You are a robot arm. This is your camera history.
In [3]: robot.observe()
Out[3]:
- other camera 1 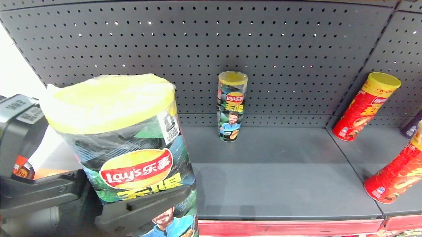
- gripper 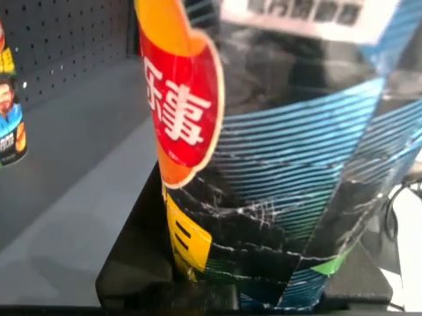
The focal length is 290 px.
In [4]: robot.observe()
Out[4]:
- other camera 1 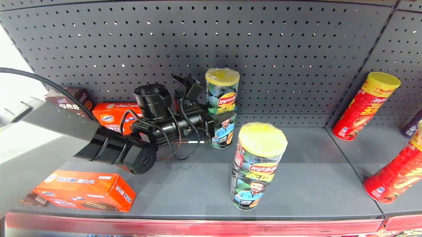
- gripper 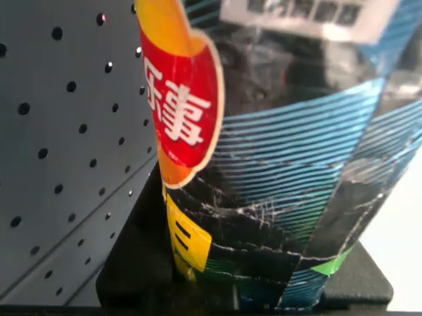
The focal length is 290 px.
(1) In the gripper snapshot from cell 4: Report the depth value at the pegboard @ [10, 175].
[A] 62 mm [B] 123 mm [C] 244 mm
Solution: B
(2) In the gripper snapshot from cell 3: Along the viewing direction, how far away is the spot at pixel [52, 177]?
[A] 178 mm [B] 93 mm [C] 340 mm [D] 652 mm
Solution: C
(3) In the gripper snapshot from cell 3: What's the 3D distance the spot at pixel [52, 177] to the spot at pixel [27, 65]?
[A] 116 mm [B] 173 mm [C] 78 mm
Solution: B
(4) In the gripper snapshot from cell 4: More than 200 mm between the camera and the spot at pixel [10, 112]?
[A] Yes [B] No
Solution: B
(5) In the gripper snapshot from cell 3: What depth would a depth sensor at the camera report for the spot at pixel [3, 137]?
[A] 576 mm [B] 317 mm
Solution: B
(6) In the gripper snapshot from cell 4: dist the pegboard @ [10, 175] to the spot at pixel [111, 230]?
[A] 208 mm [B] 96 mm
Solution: B
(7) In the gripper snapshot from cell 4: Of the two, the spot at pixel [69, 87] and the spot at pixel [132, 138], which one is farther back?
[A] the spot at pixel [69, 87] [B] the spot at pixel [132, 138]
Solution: B
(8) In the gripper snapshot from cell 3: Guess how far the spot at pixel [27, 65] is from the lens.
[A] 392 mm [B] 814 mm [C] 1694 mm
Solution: A
